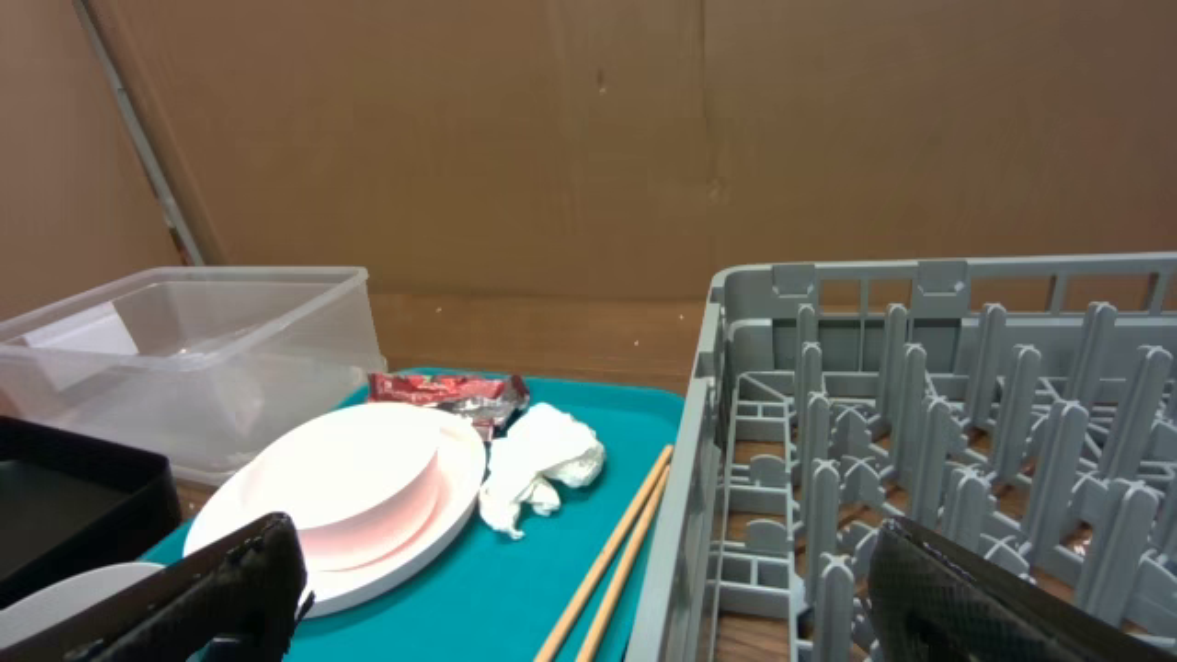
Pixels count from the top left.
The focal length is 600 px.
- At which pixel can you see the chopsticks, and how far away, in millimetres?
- (609, 556), 327 millimetres
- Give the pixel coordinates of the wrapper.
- (444, 390)
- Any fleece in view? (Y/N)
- N
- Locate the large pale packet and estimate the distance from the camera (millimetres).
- I can't answer that: there isn't a large pale packet in the photo.
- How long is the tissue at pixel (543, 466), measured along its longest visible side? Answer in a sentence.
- Judging from the image, the tissue at pixel (543, 466) is about 85 millimetres long.
